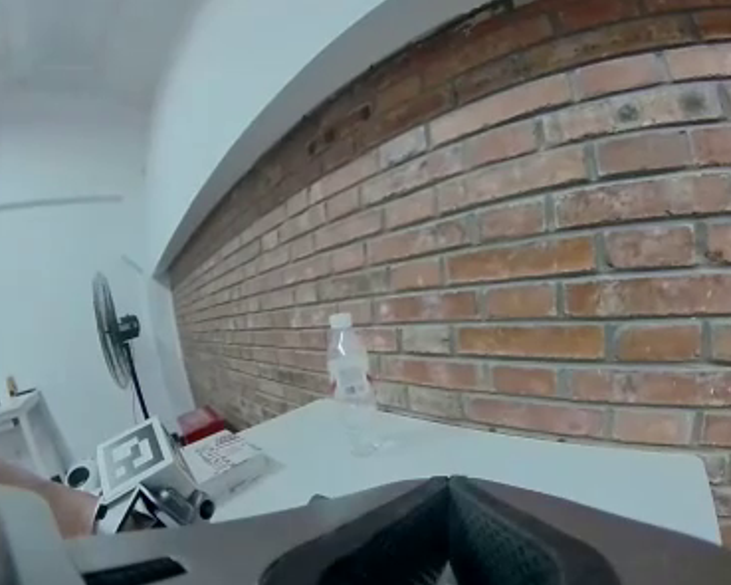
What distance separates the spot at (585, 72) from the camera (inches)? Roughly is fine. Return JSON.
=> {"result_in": 12}
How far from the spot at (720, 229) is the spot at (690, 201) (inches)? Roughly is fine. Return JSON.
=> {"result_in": 2}
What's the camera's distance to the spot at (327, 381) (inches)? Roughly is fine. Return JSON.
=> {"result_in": 31}
